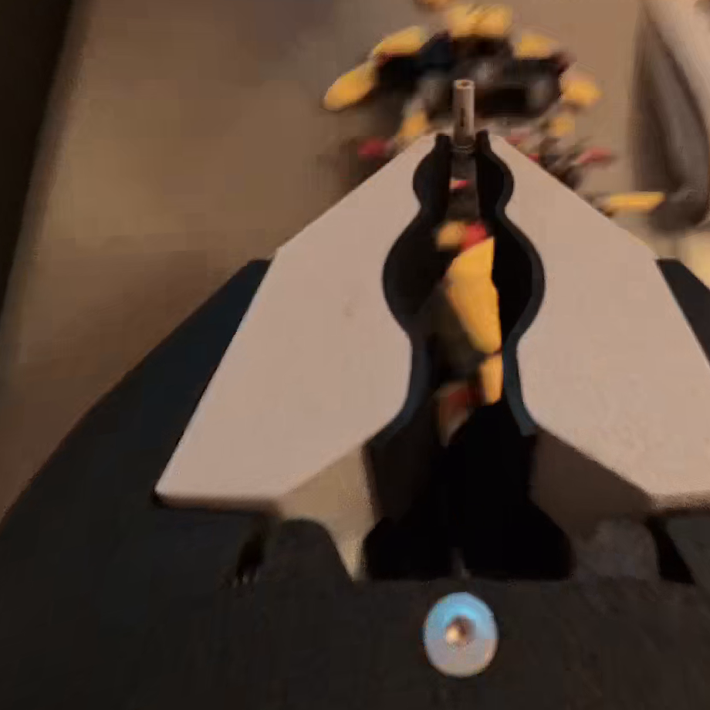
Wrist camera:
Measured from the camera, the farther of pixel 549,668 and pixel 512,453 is pixel 512,453.
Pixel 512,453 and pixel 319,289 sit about 15 centimeters from each other.
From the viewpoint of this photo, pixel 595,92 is 26 centimeters away.
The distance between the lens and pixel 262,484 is 7 centimeters.
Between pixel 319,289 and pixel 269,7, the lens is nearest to pixel 319,289.
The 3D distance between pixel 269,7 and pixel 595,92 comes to 15 centimeters.
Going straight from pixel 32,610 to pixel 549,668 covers 5 centimeters.
